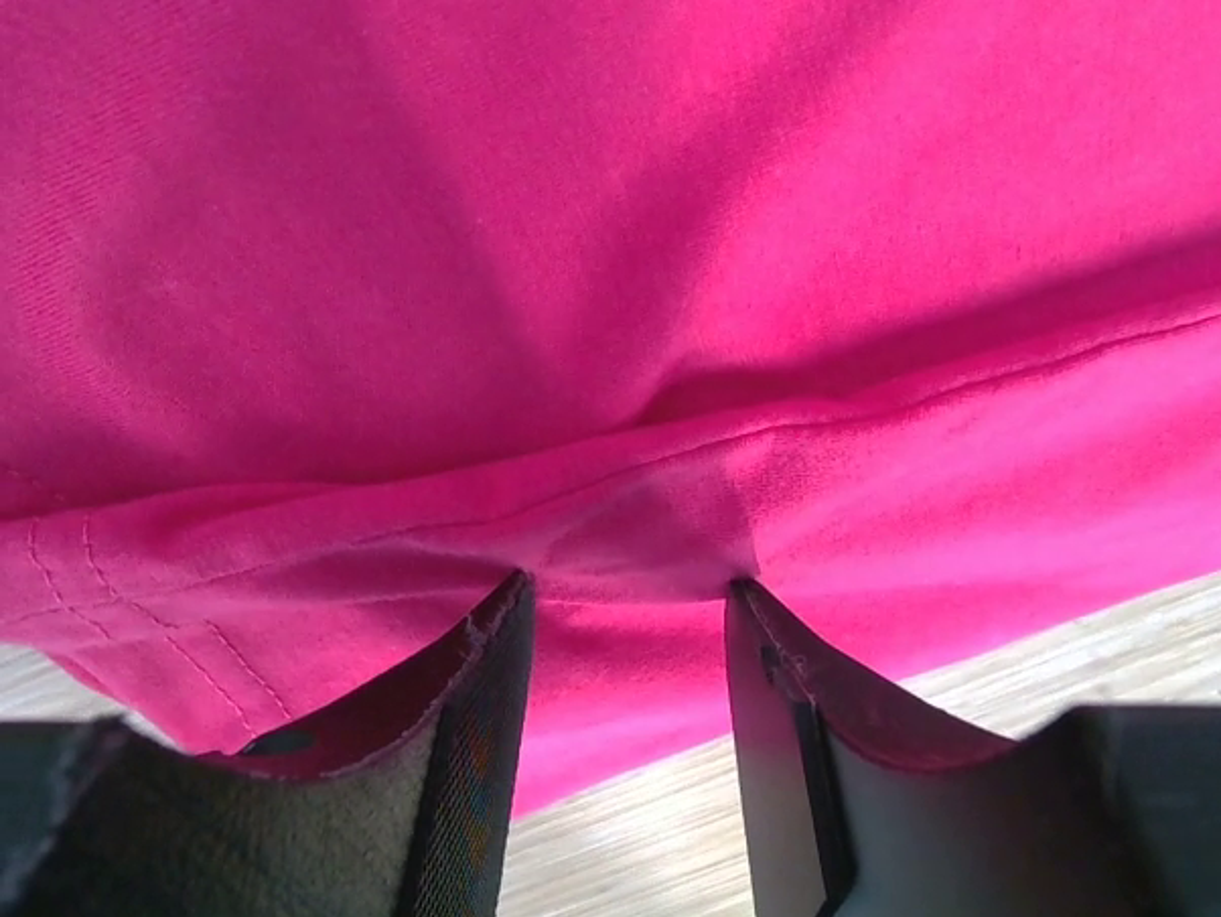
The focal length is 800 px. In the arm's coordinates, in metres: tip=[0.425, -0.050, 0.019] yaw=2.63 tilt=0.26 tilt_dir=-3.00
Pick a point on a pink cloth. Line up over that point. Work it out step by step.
Pink cloth: pixel (885, 309)
Where the gripper would land: (633, 588)
Error right in the image ~ 0.041 m
Error up in the image ~ 0.051 m
Image right, in the arm's axes = (cos(yaw), sin(yaw)) = (cos(2.63), sin(2.63)) = (-0.872, 0.490)
Image up, in the arm's axes = (-sin(yaw), cos(yaw)) = (-0.490, -0.872)
Move = error right * image right + error up * image up = 0.041 * (-0.872, 0.490) + 0.051 * (-0.490, -0.872) = (-0.061, -0.024) m
Goal = tip + move = (0.425, -0.050) + (-0.061, -0.024) = (0.364, -0.074) m
Length of the move = sqrt((-0.061)**2 + (-0.024)**2) = 0.066 m
Lined up before the move (within 0.02 m)? 0.066 >= 0.02, so no
